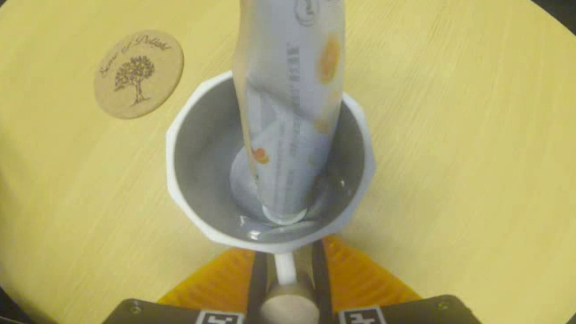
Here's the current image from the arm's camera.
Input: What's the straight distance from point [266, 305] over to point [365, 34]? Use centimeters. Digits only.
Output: 25.1
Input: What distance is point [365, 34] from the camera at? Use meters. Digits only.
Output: 0.231
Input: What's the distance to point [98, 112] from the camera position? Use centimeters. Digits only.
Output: 22.6
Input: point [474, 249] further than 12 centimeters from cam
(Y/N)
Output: Y
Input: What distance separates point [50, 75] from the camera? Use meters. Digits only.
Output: 0.235
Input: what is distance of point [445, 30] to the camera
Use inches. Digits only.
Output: 9.0
